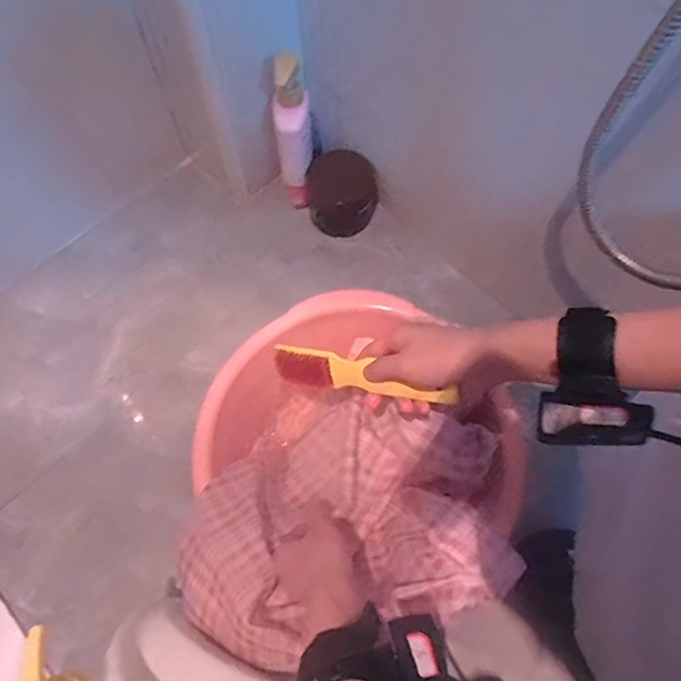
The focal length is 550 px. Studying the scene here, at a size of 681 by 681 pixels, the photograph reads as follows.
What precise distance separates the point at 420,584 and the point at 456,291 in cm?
48.4

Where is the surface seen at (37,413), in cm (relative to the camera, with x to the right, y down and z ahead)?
(-42.3, 10.2, 76.7)

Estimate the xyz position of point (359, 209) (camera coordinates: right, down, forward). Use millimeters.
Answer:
(29, -198, 830)

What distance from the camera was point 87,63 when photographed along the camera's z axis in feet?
2.44

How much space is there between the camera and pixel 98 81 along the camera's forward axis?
76.3cm

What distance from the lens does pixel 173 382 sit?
785 millimetres

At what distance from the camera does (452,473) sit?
1.876ft

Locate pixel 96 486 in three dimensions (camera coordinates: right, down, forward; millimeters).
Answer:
(-322, 192, 726)

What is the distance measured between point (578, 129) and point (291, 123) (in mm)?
367

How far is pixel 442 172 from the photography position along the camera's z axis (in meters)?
0.77

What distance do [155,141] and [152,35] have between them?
14.9cm

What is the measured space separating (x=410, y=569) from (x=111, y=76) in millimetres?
737

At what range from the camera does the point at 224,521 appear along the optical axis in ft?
1.73

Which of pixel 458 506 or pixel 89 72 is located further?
pixel 89 72

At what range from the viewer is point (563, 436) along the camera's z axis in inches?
14.54

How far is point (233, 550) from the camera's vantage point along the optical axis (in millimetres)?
503

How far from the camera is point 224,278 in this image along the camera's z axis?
85.4cm

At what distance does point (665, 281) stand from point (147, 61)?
27.67 inches

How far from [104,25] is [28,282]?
1.262 ft

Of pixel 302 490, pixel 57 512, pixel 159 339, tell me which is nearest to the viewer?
pixel 302 490

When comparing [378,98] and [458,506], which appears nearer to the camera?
[458,506]

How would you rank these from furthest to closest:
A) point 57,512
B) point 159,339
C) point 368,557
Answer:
point 159,339, point 57,512, point 368,557

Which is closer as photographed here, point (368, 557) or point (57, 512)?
point (368, 557)
